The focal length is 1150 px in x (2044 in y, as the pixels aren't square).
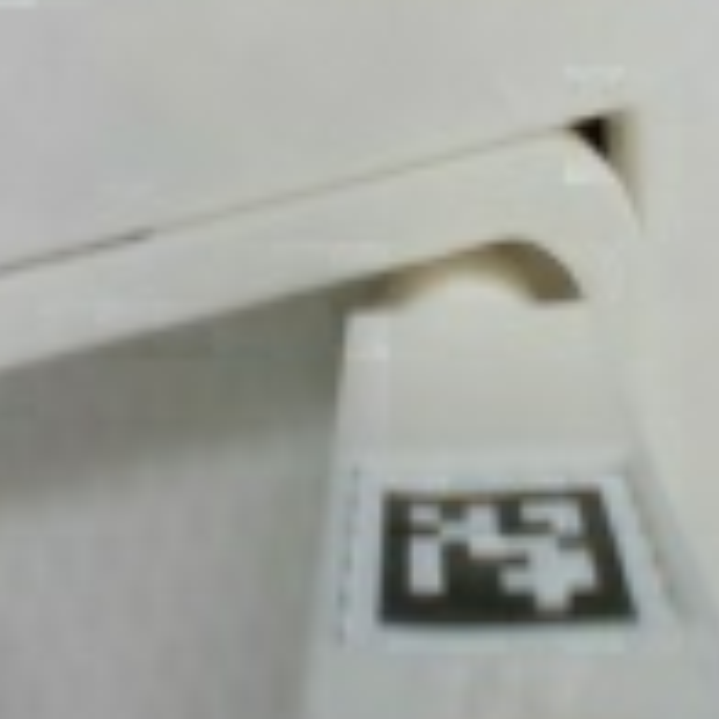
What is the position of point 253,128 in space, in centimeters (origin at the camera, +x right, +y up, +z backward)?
(-1.3, 1.6, -14.8)

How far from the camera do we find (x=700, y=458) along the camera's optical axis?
14.9 cm

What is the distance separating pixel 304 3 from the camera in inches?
5.73

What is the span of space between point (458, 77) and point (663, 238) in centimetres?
2.9

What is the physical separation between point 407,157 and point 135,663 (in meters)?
0.07

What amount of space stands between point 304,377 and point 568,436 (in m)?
0.08

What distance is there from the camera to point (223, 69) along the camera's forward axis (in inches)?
5.79

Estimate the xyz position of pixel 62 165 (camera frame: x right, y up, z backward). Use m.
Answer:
(-0.037, 0.014, -0.149)

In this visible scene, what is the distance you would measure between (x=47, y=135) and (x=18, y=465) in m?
0.04

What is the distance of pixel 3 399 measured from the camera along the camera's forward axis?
17.8cm

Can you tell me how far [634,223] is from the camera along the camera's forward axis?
0.481 feet

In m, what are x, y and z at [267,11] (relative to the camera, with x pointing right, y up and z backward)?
(-0.011, 0.024, -0.146)

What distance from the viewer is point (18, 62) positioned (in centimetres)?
14.8

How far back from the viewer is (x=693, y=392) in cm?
14.9

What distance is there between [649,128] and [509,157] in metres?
0.02

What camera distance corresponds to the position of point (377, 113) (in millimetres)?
147

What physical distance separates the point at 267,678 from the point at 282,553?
0.01 metres

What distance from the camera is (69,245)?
150mm
